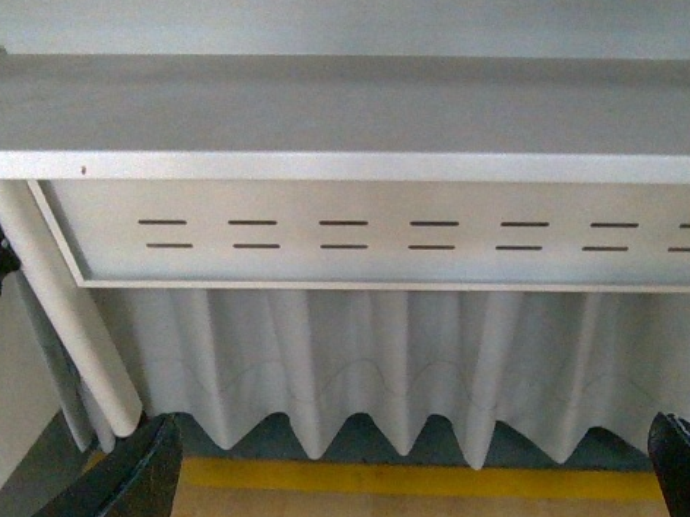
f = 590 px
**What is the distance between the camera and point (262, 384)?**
78.3 centimetres

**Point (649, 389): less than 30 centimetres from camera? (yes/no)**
no

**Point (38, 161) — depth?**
38.0 centimetres

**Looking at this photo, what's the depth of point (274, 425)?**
83.3 centimetres

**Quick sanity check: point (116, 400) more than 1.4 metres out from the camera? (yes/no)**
no

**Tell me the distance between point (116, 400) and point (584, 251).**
54.4 centimetres

